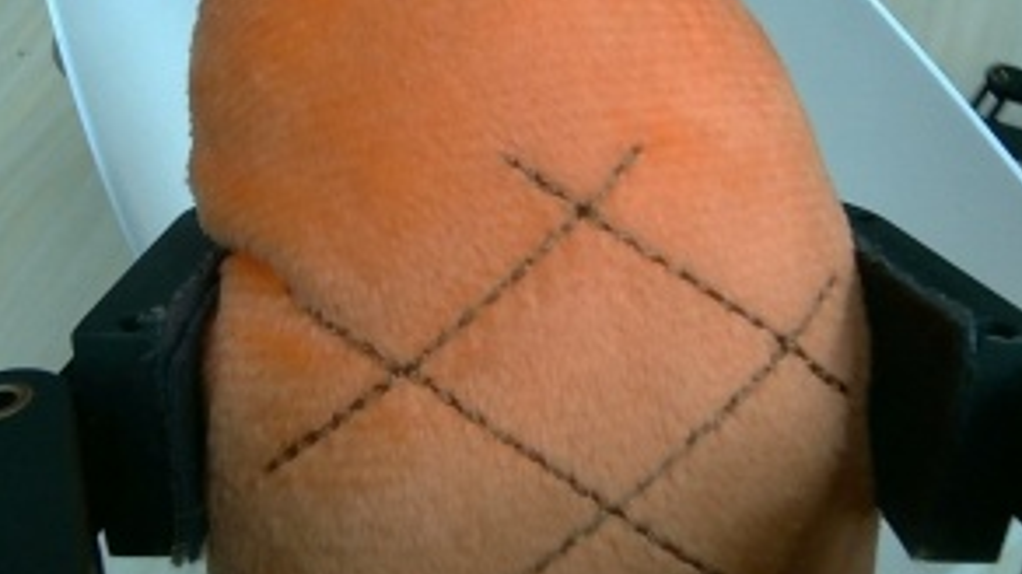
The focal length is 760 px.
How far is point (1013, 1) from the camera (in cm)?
38.7
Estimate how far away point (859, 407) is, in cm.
7.0
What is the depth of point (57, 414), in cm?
6.3
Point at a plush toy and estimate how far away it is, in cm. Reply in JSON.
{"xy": [502, 299], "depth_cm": 5.8}
